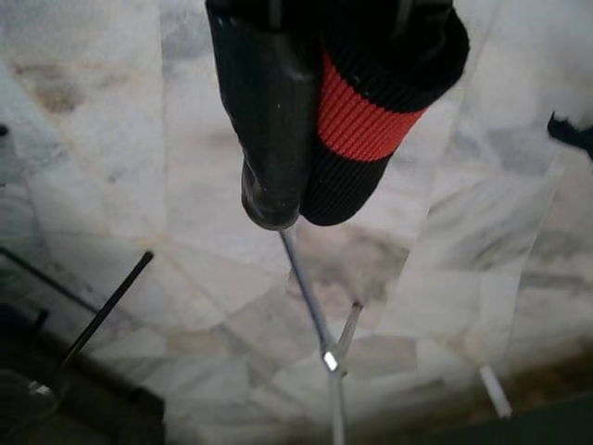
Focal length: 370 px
How far off is the spot at 302,169 from whoever took this picture? Measure in centimetres.
Answer: Roughly 6.9 cm from the viewpoint.
How far off is the spot at 132,93 from whoever took this picture? Measure in centimetres.
Answer: Roughly 71.9 cm from the viewpoint.
How far off is the spot at 420,199 from whoever took this picture? Measure in centimetres.
Answer: Roughly 85.3 cm from the viewpoint.
How far off is the spot at 128,151 from whoever took this picture? Measure in centimetres.
Answer: Roughly 79.4 cm from the viewpoint.
How far off is the spot at 518,306 from whoever took this picture? Measure in centimetres.
Answer: Roughly 108.9 cm from the viewpoint.
How far off is the spot at 229,294 from whoever took this picture? Measure in centimetres.
Answer: Roughly 103.7 cm from the viewpoint.
The spot at 302,169 and the spot at 128,151: distance? Measure in centimetres.
Answer: Best guess: 82.3 cm.
Tell me if the spot at 352,171 is beyond 3 cm from the camera.
Answer: Yep
